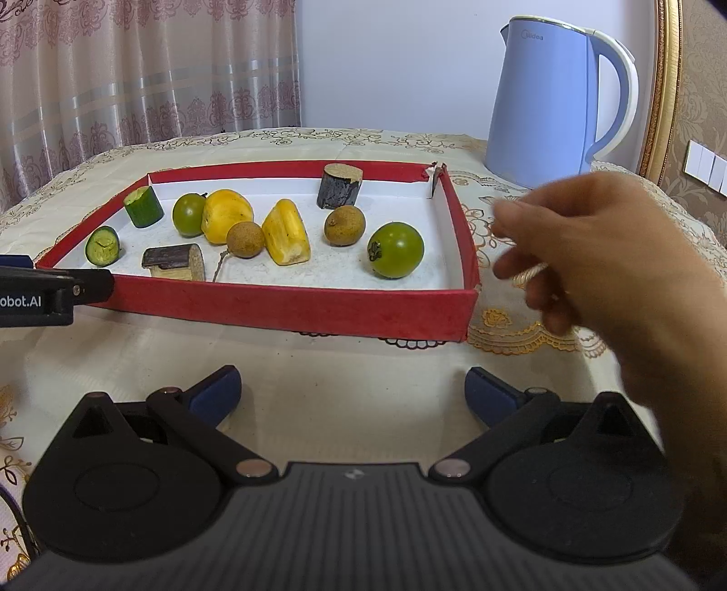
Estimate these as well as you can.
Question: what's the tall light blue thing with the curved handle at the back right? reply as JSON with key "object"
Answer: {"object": "kettle"}

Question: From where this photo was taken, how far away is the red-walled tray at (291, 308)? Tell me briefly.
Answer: I'd say 165 millimetres.

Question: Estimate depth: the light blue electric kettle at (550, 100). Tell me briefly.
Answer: The light blue electric kettle at (550, 100) sits about 309 millimetres away.

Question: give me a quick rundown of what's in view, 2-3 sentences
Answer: A shallow box with red sides and a white inside sits on a patterned tablecloth, holding green and yellow fruit or vegetable pieces, brownish round items and short pieces of wood with bark. A light blue kettle stands behind it on the right, and a blurry human hand reaches in from the right edge. The dark gripper is in the foreground, with a patterned curtain at the back left.

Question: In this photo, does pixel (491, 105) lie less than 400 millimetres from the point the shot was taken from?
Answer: No.

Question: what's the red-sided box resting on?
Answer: a patterned tablecloth

